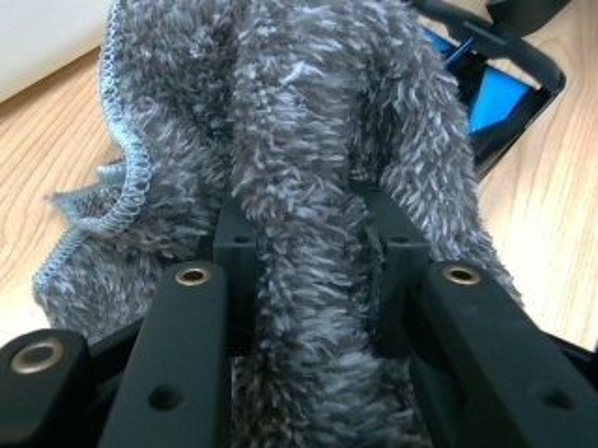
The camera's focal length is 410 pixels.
what depth is the cloth near 309,140 at
(Unit: meters) A rough figure will do.
0.09 m.
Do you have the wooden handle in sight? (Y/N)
N.
